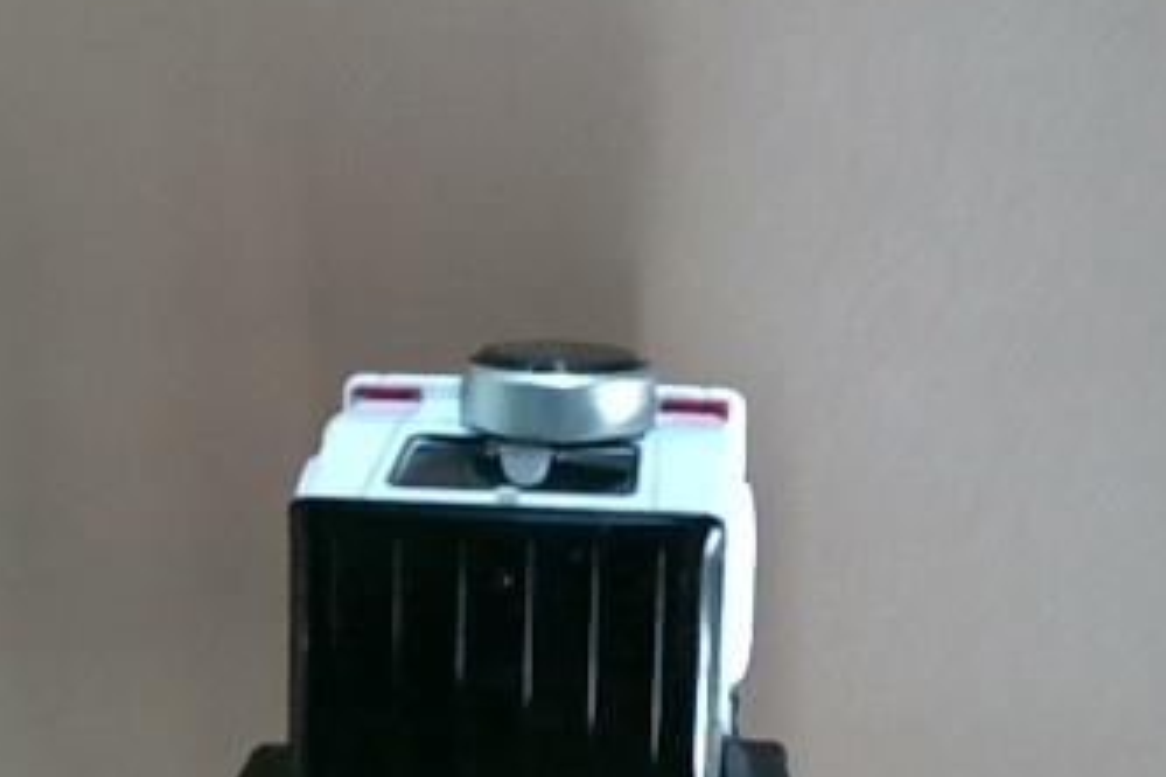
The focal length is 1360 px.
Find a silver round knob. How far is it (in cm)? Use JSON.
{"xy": [530, 390], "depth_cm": 13.6}
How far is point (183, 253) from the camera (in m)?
0.227
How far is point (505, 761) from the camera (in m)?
0.130
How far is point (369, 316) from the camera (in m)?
0.226
